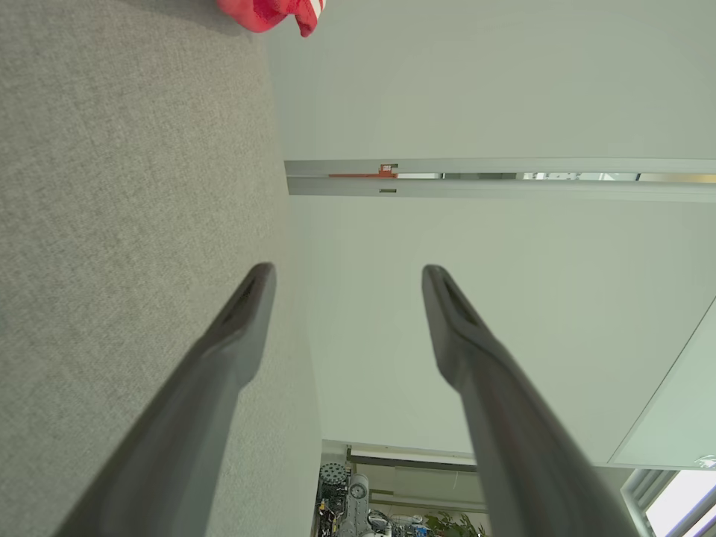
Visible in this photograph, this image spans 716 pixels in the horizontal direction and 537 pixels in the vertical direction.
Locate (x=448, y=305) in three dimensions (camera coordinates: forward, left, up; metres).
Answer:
(0.096, -0.023, -0.009)

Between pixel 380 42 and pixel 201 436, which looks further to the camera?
pixel 380 42

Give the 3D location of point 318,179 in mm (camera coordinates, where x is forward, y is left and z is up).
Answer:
(753, 82, 187)

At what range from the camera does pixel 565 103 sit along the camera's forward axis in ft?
2.09

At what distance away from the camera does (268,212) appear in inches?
13.22

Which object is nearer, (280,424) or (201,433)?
(201,433)

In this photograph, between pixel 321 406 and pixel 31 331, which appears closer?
pixel 31 331

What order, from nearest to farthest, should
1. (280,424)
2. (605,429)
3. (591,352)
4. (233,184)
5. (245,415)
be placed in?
1. (233,184)
2. (245,415)
3. (280,424)
4. (591,352)
5. (605,429)

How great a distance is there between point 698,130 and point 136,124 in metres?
0.86

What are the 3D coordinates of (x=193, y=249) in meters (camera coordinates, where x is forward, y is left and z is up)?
(0.214, 0.100, 0.012)

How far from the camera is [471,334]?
86mm

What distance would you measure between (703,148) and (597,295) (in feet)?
1.13

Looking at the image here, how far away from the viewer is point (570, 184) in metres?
0.72

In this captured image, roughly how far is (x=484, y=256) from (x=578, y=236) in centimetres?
18.7

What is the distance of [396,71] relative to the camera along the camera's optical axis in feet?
2.06

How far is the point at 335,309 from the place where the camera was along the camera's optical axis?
0.94 metres

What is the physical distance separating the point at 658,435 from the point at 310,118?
129.6cm

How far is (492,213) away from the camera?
76.3cm

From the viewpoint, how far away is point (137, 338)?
172 millimetres

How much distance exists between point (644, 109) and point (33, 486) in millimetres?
872

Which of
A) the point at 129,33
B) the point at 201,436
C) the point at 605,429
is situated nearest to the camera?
the point at 201,436

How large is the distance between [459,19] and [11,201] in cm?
66.7

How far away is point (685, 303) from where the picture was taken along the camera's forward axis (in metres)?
0.83
